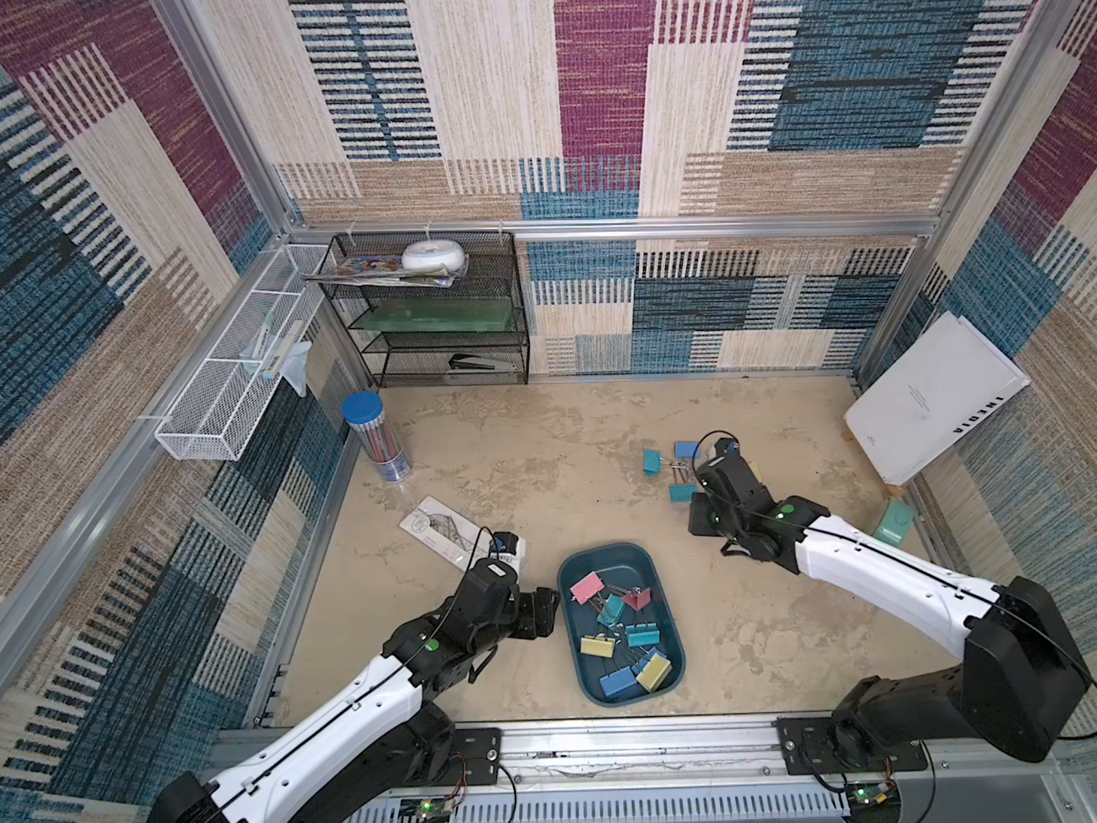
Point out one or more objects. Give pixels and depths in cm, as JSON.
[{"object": "teal plastic storage box", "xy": [625, 643], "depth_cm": 84.4}, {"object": "teal binder clip", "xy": [639, 634], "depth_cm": 84.1}, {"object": "blue binder clip front", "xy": [617, 682], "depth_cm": 80.4}, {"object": "white ruler package", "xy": [454, 534], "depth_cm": 97.5}, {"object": "yellow binder clip front", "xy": [652, 676], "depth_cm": 78.7}, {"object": "yellow binder clip", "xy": [600, 645], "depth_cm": 82.6}]
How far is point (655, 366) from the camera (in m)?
1.263
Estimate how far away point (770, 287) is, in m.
1.094
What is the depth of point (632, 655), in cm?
83.0
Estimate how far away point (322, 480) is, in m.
1.079
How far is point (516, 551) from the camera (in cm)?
75.8
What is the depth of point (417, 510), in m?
1.006
